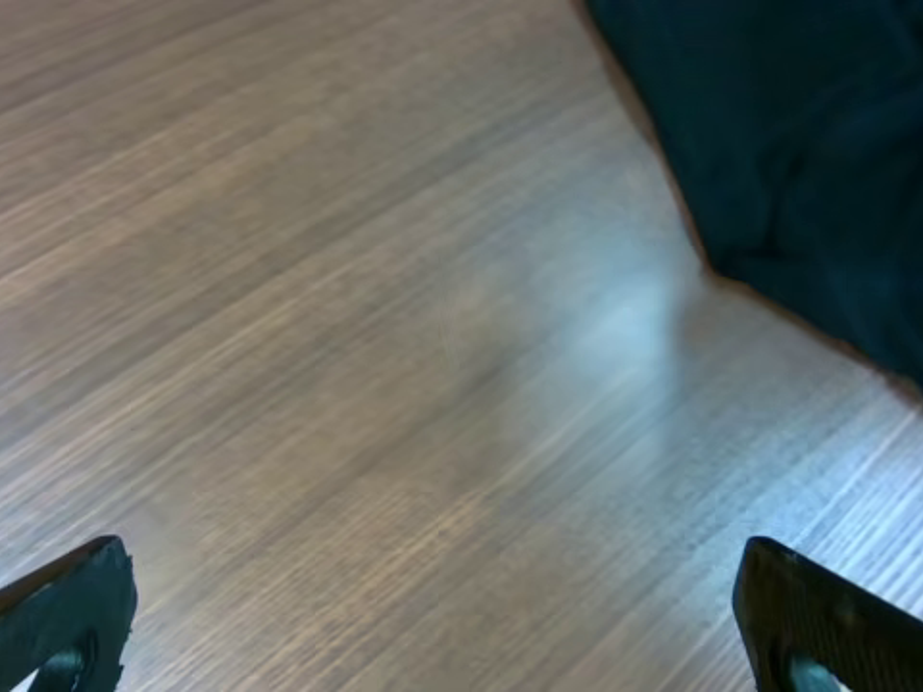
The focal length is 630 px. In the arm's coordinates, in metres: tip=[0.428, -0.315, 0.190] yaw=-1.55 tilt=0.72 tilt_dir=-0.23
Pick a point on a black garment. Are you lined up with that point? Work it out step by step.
Black garment: pixel (850, 112)
Where the gripper would land if lowered straight down: (343, 521)
Offset right in the picture ≈ 0.299 m
Offset up in the picture ≈ 0.246 m
Picture right, in the arm's axes = (cos(yaw), sin(yaw)) = (cos(-1.55), sin(-1.55)) = (0.021, -1.000)
Picture up, in the arm's axes = (-sin(yaw), cos(yaw)) = (1.000, 0.021)
Move = offset right × picture right + offset up × picture up = 0.299 × (0.021, -1.000) + 0.246 × (1.000, 0.021) = (0.252, -0.294) m
Target = tip + move = (0.428, -0.315) + (0.252, -0.294) = (0.680, -0.609) m
Length of the move = √(0.252² + (-0.294)²) = 0.387 m
Lined up (within 0.02 m)? 0.387 ≥ 0.02, so no
